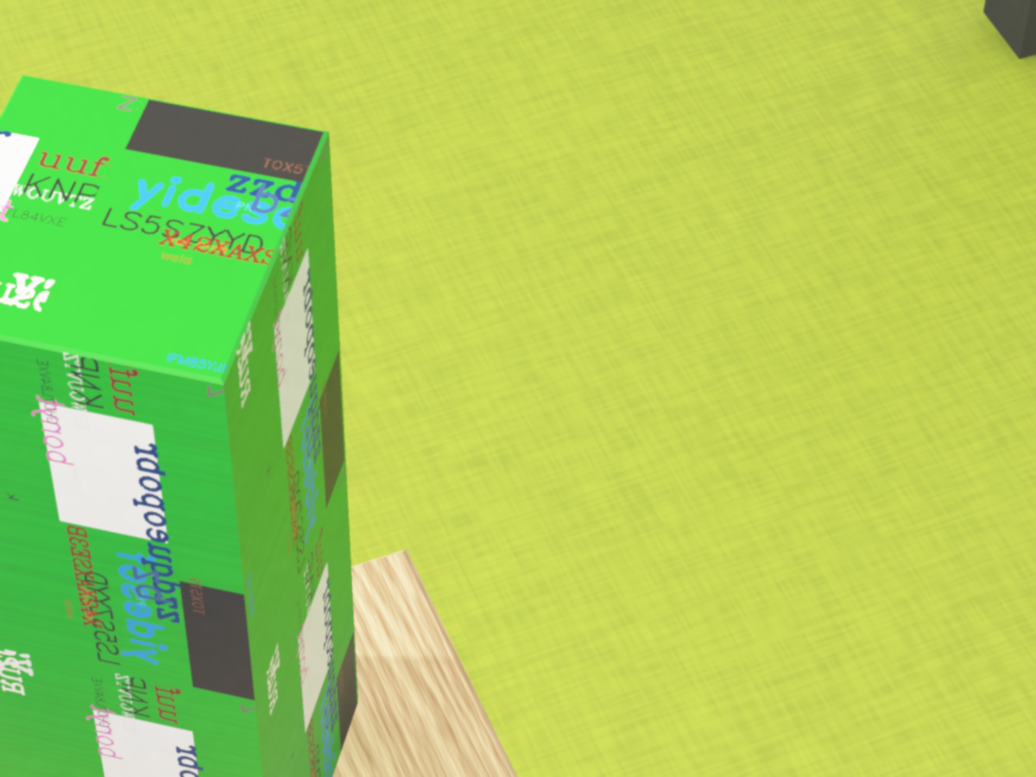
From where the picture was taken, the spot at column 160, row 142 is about 591 mm away.
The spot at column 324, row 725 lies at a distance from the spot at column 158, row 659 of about 94 mm.
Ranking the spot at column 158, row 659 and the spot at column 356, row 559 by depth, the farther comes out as the spot at column 356, row 559.
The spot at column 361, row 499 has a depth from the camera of 1878 mm.
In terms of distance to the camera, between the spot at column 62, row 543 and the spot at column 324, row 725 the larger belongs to the spot at column 324, row 725.
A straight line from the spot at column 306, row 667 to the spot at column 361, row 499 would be 1200 mm long.
